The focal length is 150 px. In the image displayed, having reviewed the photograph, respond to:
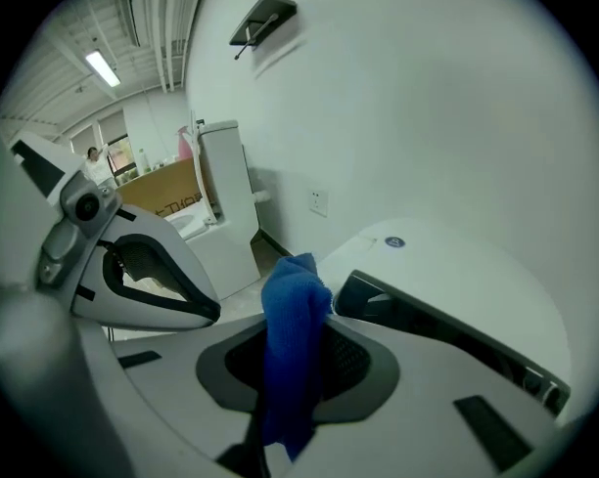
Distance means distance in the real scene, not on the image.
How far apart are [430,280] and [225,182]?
558 mm

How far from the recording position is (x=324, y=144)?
349 mm

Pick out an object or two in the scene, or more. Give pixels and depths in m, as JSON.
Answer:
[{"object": "blue cloth", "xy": [294, 321], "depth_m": 0.070}]

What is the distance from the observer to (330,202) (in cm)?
42.8

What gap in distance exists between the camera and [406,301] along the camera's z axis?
9.2 centimetres

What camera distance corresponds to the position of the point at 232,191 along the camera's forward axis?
48.5 centimetres

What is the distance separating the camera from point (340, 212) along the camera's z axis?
0.414 metres

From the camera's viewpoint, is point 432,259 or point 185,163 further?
point 185,163

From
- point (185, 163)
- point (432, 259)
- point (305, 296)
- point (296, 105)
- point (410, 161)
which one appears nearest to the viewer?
point (305, 296)

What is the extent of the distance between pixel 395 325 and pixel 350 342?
2.21 inches

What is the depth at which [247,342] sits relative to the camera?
2.52 inches

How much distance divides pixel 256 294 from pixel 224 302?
17.7 centimetres

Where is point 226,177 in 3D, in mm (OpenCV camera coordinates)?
(-245, -208, 451)

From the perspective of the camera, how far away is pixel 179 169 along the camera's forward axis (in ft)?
1.991

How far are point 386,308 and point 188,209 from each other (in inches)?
34.68

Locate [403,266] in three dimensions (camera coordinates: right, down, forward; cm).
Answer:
(9.8, 2.6, 12.1)

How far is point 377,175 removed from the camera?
281 millimetres

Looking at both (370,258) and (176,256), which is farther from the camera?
(370,258)
